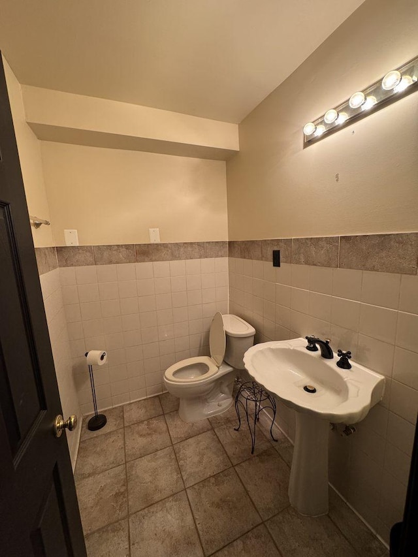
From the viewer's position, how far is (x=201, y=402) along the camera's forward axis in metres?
1.81

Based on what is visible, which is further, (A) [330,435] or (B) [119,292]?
(B) [119,292]

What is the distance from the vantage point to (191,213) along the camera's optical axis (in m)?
2.01

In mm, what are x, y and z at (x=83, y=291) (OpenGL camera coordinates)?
(-1008, -105, -1751)

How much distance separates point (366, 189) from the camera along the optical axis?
0.97 meters

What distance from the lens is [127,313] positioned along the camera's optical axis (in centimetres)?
190

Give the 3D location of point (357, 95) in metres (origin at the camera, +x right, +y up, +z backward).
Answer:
(0.62, 0.76, -0.91)

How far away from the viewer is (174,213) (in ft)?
6.42

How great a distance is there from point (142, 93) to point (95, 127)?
0.38m

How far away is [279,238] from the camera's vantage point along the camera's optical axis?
58.7 inches

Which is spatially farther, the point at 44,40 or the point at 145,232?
the point at 145,232

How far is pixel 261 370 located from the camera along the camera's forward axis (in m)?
1.15

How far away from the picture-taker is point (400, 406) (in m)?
0.91

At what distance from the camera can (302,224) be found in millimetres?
1305

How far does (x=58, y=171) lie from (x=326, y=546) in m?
2.69

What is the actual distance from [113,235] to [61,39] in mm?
1091

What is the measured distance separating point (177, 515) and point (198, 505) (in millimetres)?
113

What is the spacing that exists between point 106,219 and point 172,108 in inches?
38.1

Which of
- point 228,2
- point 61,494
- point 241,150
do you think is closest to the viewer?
point 61,494

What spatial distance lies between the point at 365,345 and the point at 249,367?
0.55 metres

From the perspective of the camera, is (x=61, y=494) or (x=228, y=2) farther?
(x=228, y=2)

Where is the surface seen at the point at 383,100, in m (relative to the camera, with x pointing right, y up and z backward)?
(0.69, 0.71, -0.87)

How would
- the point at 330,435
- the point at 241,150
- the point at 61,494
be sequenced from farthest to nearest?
the point at 241,150 > the point at 330,435 > the point at 61,494
